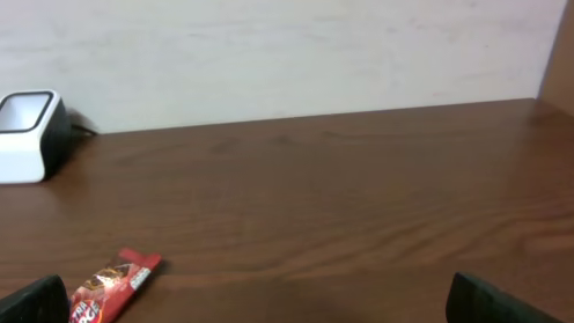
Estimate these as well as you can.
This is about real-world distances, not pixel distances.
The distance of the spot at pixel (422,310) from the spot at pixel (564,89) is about 50.0 cm.
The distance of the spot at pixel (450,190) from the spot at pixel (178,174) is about 32.2 cm.
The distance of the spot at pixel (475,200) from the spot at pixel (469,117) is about 23.2 cm.
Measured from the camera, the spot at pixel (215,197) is 42.4 cm away.
